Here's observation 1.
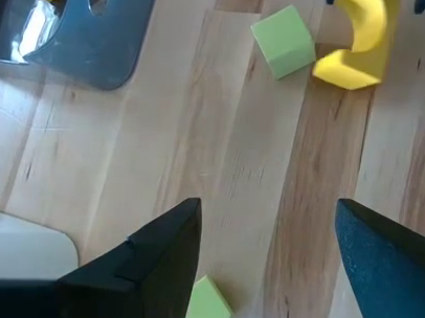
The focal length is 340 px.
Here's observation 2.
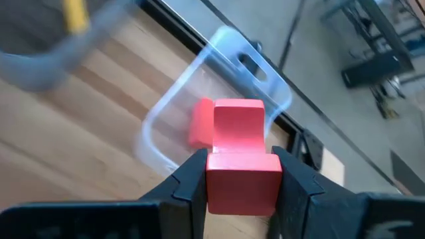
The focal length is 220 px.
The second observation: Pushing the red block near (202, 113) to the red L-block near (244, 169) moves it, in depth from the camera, closer
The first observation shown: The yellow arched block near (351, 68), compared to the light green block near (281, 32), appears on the right side in the image.
